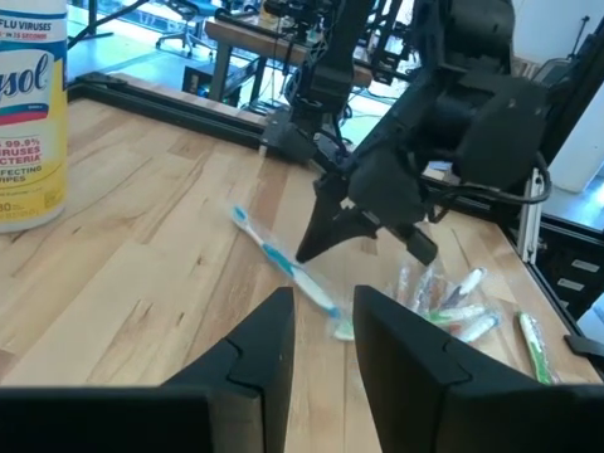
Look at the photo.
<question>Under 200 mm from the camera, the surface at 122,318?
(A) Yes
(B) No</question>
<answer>B</answer>
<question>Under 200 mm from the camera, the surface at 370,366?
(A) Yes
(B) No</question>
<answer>A</answer>
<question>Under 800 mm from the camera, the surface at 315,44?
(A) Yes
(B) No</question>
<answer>A</answer>
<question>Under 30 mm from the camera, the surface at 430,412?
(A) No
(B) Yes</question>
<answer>A</answer>
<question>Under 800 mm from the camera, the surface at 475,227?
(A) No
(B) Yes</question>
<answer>B</answer>
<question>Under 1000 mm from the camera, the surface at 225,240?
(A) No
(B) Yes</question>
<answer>B</answer>
